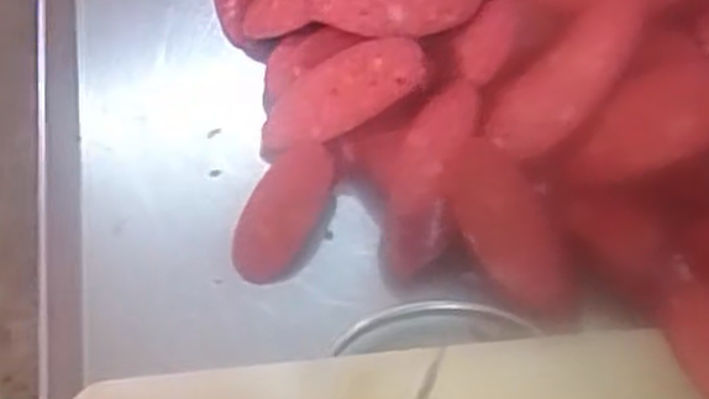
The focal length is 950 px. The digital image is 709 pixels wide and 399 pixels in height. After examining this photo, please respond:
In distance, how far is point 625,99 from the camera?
0.401m

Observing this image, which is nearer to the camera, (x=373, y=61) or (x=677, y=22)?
(x=677, y=22)

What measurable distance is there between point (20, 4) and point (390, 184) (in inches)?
50.17

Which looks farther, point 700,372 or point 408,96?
point 408,96

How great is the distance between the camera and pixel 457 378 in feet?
1.242

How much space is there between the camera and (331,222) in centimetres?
43.7

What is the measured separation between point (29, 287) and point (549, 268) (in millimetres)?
999

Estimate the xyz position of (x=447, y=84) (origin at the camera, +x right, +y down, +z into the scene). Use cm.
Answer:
(4.2, -5.2, 43.5)

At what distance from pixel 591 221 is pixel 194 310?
176 millimetres

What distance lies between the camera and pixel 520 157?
40.9 cm

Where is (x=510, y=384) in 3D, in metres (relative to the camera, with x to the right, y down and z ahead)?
(0.062, 0.073, 0.382)

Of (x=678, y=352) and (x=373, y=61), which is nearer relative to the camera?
(x=678, y=352)

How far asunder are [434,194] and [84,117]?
18.1cm

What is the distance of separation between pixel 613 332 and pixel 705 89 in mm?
106

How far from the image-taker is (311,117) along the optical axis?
17.62 inches

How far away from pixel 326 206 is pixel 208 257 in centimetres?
5.9

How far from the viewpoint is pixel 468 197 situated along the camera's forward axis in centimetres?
41.4

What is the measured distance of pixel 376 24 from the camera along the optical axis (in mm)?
447

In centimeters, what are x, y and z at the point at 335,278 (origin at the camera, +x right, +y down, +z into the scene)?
(-0.9, 3.6, 42.8)

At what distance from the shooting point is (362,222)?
1.433 feet

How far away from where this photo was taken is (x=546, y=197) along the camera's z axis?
410 millimetres
